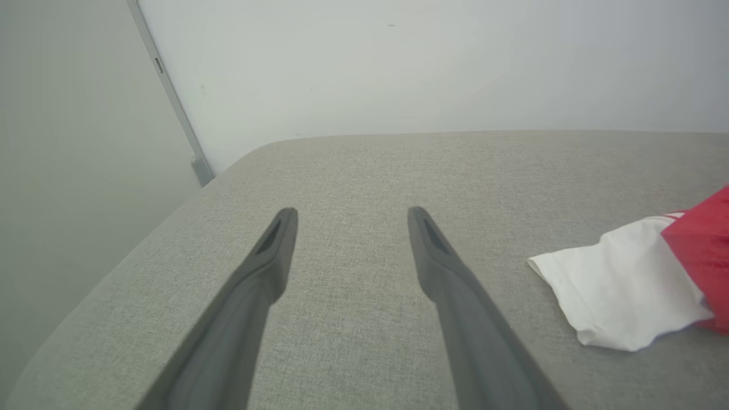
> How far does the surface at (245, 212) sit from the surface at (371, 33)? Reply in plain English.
47cm or so.
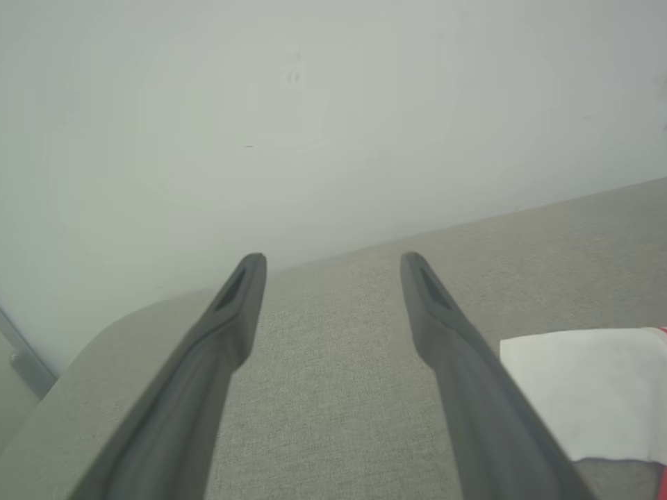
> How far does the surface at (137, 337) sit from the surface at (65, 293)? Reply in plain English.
40cm or so.
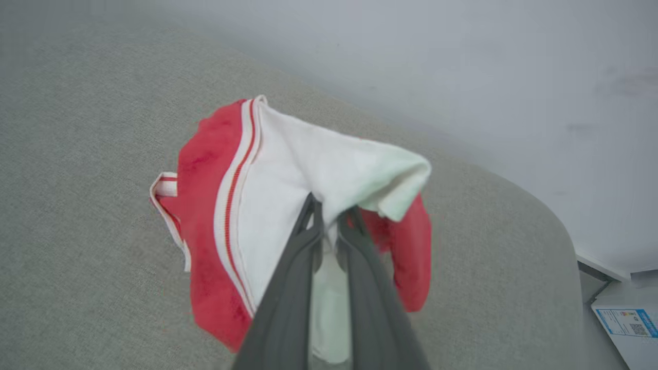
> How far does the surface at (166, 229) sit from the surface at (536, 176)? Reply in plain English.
64cm or so.
